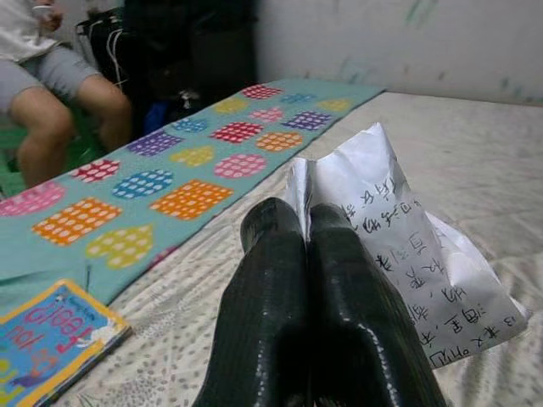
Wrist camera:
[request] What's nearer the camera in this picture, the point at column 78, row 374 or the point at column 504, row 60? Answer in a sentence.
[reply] In this photo, of the point at column 78, row 374 and the point at column 504, row 60, the one closer to the camera is the point at column 78, row 374.
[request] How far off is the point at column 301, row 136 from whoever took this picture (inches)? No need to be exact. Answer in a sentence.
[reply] The camera depth at the point at column 301, row 136 is 37 inches.
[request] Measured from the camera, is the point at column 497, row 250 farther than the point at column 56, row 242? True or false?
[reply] false
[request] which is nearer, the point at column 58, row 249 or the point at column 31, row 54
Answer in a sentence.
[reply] Comparing the point at column 58, row 249 with the point at column 31, row 54, the nearer to the camera is the point at column 58, row 249.
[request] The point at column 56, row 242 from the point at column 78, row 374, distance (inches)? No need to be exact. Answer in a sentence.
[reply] The Euclidean distance from the point at column 56, row 242 to the point at column 78, row 374 measures 12 inches.
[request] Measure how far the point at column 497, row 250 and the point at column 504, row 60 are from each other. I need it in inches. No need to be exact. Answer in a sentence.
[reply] From the point at column 497, row 250 to the point at column 504, row 60 it is 31 inches.
